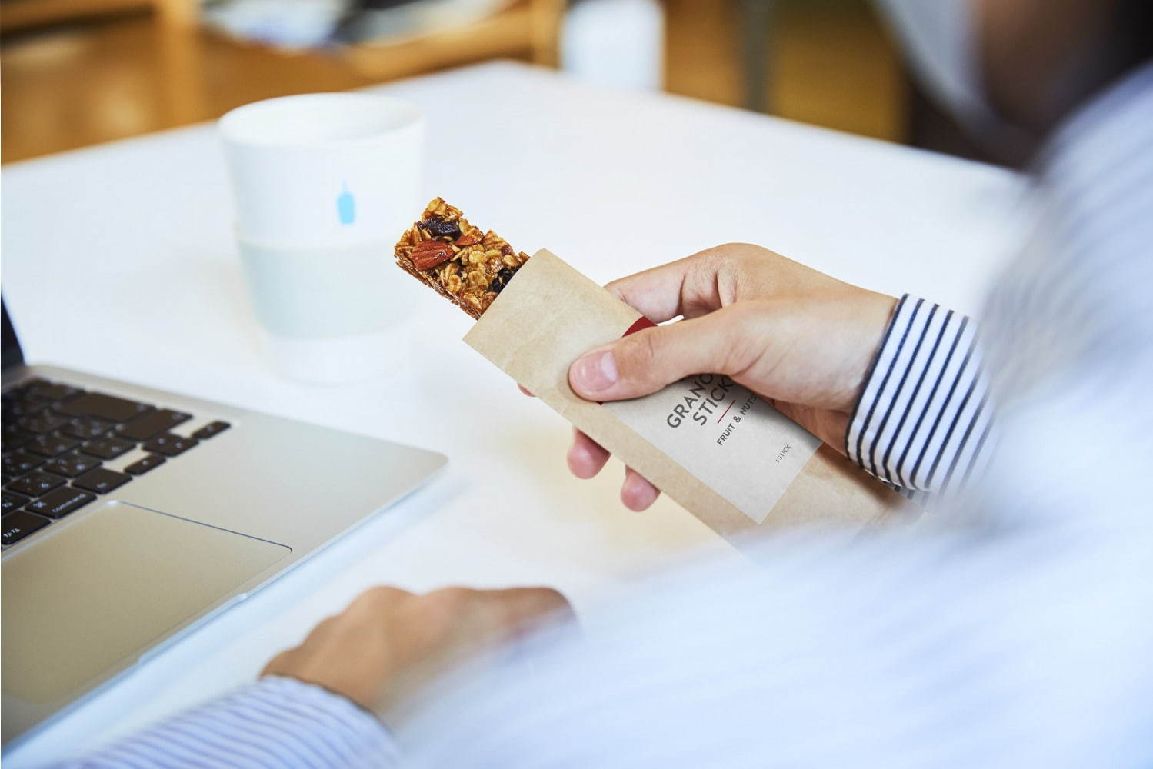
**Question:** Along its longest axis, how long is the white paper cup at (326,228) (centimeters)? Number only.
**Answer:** 12

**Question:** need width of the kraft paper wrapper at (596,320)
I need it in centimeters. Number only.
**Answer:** 5

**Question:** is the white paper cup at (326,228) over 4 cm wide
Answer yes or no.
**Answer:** Yes

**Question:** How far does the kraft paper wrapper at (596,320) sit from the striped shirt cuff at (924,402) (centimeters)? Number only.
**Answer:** 12

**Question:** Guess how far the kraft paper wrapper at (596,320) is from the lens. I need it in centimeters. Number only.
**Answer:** 57

